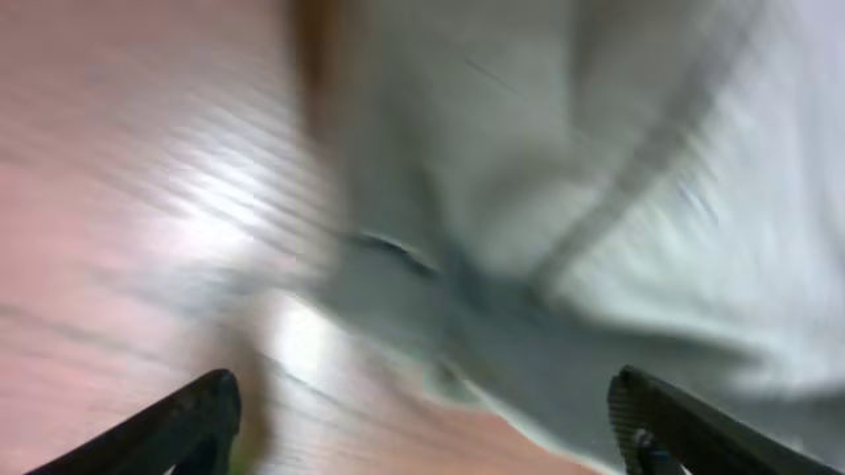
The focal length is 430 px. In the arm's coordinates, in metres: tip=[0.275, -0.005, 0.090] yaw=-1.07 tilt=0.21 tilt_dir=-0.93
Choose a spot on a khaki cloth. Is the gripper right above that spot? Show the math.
Khaki cloth: pixel (568, 198)
Where the gripper would land: (375, 219)
Offset right in the image ≈ 0.090 m
Offset up in the image ≈ 0.004 m
Image right, in the arm's axes = (cos(yaw), sin(yaw)) = (cos(-1.07), sin(-1.07)) = (0.480, -0.877)
Image up, in the arm's axes = (-sin(yaw), cos(yaw)) = (0.877, 0.480)
Move = offset right × image right + offset up × image up = 0.090 × (0.480, -0.877) + 0.004 × (0.877, 0.480) = (0.047, -0.077) m
Target = tip + move = (0.275, -0.005) + (0.047, -0.077) = (0.322, -0.082) m
Length of the move = √(0.047² + (-0.077)²) = 0.090 m
Lined up (within 0.02 m)? 0.090 ≥ 0.02, so no
